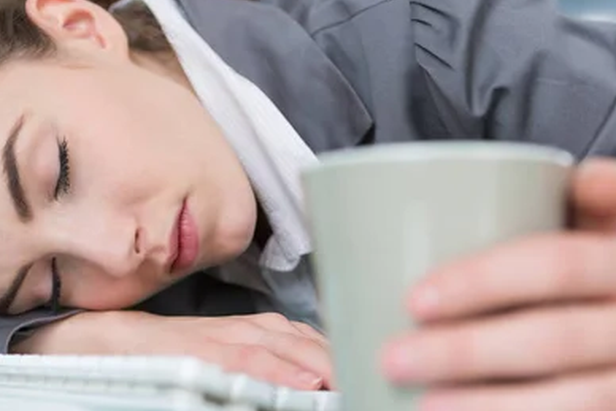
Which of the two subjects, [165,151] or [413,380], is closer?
[413,380]

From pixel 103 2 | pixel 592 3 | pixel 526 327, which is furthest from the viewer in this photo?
pixel 592 3

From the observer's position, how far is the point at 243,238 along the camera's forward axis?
2.98ft

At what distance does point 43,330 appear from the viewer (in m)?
0.86

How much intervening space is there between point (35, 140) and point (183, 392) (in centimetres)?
39

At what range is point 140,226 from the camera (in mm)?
814

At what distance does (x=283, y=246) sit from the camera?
0.97m

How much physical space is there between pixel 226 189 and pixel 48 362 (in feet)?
1.10

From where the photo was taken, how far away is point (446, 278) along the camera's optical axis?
340 millimetres

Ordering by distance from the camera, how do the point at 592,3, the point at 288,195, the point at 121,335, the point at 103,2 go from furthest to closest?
the point at 592,3 → the point at 103,2 → the point at 288,195 → the point at 121,335

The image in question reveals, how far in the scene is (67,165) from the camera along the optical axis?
0.79 m

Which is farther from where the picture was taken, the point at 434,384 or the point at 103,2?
the point at 103,2

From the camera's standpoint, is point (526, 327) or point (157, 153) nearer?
point (526, 327)

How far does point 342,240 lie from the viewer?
35cm

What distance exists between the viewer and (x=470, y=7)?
82 centimetres

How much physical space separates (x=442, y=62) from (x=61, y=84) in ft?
0.99

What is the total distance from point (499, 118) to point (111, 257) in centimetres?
31

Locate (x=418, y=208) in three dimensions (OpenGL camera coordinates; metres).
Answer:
(0.04, 0.00, -0.34)

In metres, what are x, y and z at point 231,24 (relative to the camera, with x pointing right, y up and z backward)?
(-0.07, 0.16, -0.95)

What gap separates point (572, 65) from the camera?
2.54 feet

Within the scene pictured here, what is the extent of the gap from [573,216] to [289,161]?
0.53 metres

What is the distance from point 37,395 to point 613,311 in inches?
12.7

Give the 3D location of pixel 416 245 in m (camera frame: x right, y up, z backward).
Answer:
(0.04, -0.01, -0.35)
